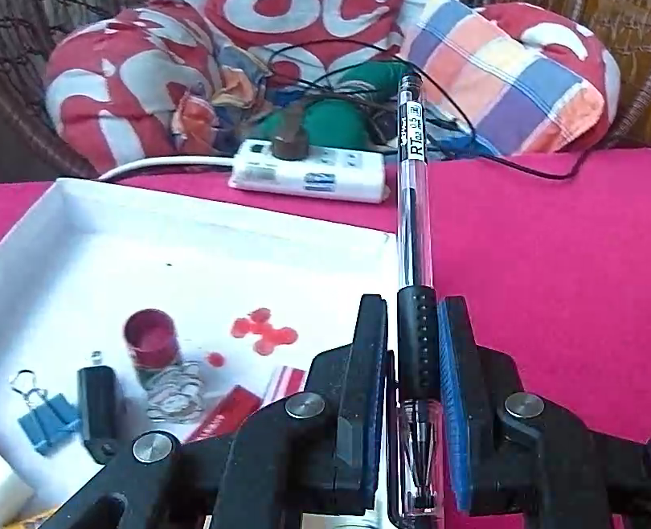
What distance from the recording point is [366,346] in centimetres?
10.0

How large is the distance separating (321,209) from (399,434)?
309 mm

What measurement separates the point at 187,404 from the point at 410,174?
0.163 metres

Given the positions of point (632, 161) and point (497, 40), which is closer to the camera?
point (632, 161)

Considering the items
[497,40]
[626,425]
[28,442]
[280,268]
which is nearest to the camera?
[28,442]

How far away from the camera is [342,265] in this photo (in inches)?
13.34

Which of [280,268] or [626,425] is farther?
[280,268]

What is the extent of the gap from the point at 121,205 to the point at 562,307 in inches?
12.86

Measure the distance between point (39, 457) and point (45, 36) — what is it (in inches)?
19.59

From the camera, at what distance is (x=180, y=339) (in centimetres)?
29.0

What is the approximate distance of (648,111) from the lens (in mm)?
695

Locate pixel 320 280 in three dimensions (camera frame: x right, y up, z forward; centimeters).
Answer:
(-0.4, -1.1, 34.0)

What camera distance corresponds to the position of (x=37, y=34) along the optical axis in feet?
1.583

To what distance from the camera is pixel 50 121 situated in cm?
42.5

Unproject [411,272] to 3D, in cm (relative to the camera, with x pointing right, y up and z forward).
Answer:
(2.2, -0.2, 12.8)

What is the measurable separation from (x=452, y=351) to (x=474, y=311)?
24.5 centimetres

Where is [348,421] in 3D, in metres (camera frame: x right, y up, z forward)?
(0.003, -0.027, 0.081)

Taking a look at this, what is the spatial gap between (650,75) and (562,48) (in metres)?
0.144

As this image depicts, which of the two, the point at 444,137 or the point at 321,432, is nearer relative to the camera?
the point at 321,432

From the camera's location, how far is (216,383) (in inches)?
10.58

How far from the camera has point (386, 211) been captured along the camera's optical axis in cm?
41.1

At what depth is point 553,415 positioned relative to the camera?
74 millimetres

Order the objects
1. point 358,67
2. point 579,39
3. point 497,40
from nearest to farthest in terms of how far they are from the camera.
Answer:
point 579,39
point 497,40
point 358,67
